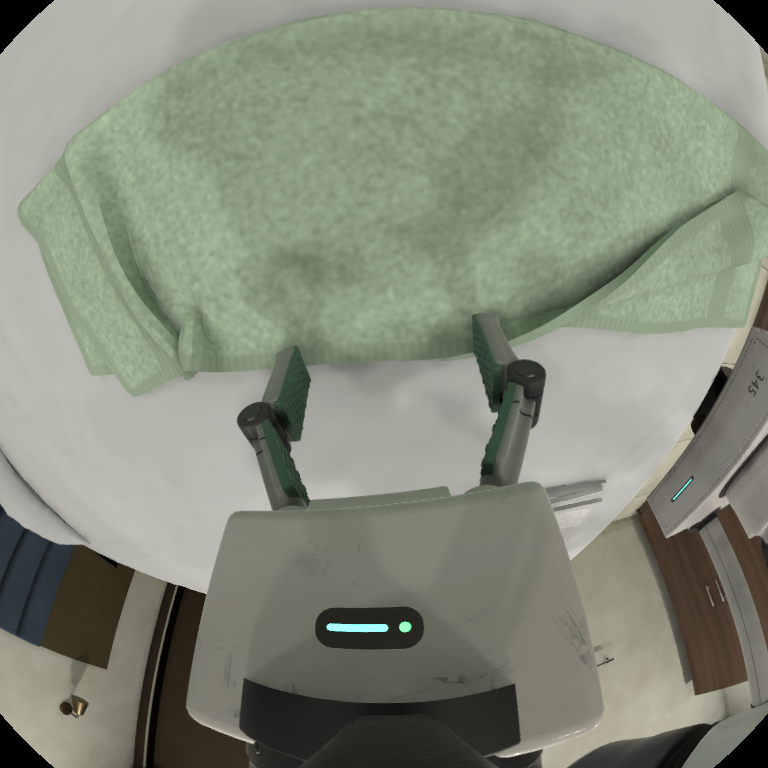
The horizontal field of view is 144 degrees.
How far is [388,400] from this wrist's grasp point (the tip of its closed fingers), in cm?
7.6

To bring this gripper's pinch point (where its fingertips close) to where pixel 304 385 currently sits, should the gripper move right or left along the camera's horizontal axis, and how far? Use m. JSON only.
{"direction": "left", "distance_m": 0.044}

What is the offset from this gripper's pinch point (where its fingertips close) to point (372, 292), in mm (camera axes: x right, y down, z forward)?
(-8, -37, 10)

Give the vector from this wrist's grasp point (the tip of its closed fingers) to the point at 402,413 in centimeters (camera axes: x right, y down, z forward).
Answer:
(1.3, 3.8, 7.9)

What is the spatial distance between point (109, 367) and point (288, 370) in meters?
0.20

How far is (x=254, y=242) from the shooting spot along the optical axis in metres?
0.15

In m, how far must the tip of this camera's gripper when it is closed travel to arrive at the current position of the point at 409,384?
0.07

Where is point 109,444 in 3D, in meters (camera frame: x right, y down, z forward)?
(-0.355, 0.078, 0.276)

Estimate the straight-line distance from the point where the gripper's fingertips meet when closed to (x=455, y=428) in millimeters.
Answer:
116

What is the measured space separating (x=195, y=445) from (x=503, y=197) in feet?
1.07

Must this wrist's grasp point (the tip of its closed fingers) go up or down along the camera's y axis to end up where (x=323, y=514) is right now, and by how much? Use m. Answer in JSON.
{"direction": "down", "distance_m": 0.043}

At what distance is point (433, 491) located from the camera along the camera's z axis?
0.07m

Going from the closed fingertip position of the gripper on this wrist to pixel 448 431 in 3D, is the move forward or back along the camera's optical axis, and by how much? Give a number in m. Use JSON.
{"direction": "forward", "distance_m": 0.088}

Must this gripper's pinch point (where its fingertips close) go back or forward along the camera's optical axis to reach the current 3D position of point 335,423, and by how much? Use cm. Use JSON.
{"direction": "forward", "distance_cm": 8.2}

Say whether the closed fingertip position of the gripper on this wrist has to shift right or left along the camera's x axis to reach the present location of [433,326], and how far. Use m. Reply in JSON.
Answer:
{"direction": "right", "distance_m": 0.028}

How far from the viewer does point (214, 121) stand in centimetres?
10.0

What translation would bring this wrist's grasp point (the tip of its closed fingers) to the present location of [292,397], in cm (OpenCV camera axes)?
(-4.4, 2.1, -2.2)

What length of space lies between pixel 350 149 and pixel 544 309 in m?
0.14

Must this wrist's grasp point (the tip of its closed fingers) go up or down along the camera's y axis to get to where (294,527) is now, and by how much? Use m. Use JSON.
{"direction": "down", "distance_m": 0.046}

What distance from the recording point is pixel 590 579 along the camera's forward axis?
151.6 cm
